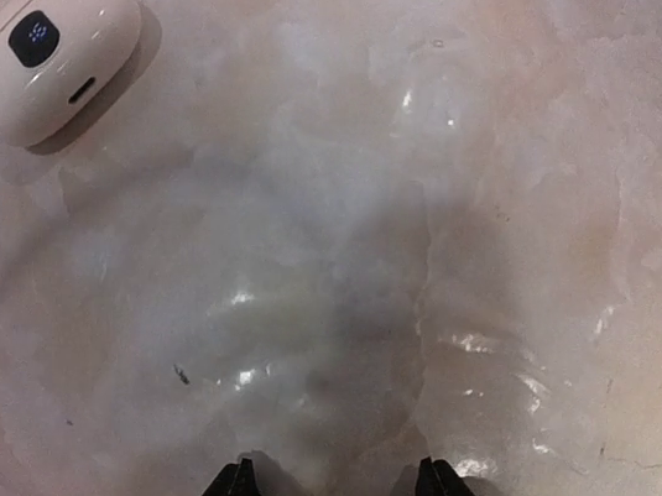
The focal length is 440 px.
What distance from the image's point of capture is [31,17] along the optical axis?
3.28 inches

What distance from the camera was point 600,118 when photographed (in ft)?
0.353

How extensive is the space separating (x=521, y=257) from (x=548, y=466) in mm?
57

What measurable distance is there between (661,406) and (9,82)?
0.653 feet

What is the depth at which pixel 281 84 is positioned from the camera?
0.106 m

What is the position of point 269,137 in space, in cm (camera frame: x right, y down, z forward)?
(-1.5, -2.7, 10.5)

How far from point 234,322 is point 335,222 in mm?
33

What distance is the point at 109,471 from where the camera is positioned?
0.094 m

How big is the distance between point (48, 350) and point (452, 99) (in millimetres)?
126

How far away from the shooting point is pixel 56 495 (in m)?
0.093

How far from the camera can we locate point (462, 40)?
0.109 meters

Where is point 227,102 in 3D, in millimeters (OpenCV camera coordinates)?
(-26, -37, 106)

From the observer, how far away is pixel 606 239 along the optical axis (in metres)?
0.103

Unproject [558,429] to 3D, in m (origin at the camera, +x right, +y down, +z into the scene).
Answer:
(0.060, 0.047, 0.097)

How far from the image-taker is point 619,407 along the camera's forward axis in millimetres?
98

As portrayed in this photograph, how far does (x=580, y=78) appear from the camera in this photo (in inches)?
4.28

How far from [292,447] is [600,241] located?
96 millimetres

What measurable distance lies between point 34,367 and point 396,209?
0.105 metres
